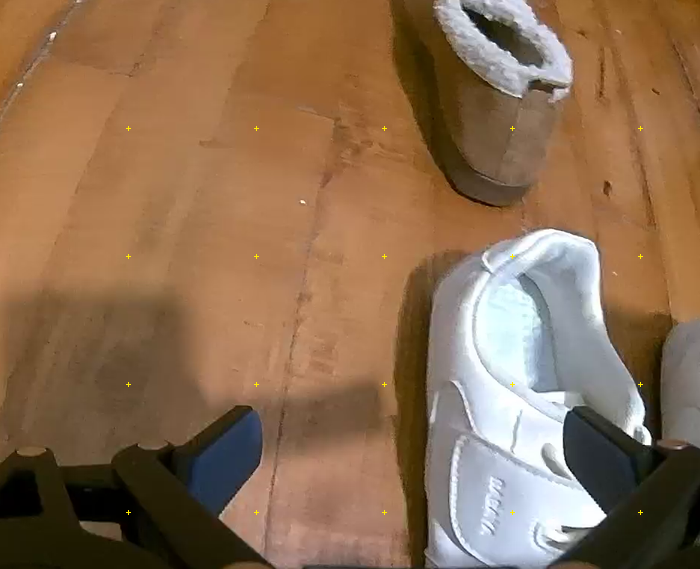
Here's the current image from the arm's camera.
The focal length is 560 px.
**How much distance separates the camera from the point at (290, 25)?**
37 cm

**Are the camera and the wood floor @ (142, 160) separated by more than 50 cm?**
no

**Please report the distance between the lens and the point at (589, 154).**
41 cm

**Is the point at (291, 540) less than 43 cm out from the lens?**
yes

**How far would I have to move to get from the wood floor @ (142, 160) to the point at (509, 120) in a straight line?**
21 cm

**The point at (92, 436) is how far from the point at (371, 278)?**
17 cm

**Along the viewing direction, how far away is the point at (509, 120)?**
30 cm

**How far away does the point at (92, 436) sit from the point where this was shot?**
23 cm

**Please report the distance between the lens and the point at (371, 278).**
30 cm

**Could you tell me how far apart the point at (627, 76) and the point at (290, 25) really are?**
35 cm

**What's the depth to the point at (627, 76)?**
50 cm

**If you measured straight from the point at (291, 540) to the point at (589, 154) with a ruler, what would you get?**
36 cm

